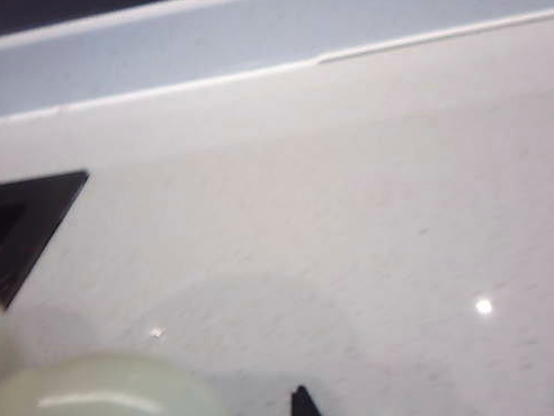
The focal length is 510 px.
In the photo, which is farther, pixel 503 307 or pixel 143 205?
pixel 143 205

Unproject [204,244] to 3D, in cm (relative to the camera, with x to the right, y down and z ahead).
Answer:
(-3.1, 1.6, 22.2)

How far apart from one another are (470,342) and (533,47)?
0.751 ft

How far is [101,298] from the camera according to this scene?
0.682ft

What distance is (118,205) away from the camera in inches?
10.34

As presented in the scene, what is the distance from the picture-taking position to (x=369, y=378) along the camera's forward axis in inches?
6.01

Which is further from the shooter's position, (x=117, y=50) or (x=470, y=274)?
(x=117, y=50)

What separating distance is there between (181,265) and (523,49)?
245mm

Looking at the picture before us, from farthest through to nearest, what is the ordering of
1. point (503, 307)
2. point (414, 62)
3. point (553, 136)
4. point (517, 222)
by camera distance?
1. point (414, 62)
2. point (553, 136)
3. point (517, 222)
4. point (503, 307)

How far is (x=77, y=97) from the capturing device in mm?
384

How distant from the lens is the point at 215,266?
0.684ft

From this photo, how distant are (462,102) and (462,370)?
17.1 centimetres

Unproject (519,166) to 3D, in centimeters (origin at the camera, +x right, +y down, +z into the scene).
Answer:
(10.4, -1.8, 22.0)

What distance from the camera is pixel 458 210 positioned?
205 mm

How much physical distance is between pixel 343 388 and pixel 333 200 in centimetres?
9.6

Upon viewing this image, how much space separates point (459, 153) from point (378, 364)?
0.12 metres

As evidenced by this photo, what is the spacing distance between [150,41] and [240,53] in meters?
0.06

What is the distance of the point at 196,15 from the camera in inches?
13.54

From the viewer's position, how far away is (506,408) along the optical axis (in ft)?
0.45

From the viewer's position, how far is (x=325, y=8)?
0.34 m

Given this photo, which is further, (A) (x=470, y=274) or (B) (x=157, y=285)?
(B) (x=157, y=285)

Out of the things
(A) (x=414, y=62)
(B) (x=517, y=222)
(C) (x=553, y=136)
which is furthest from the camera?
(A) (x=414, y=62)

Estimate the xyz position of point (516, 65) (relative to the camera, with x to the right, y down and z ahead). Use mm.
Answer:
(138, -82, 296)
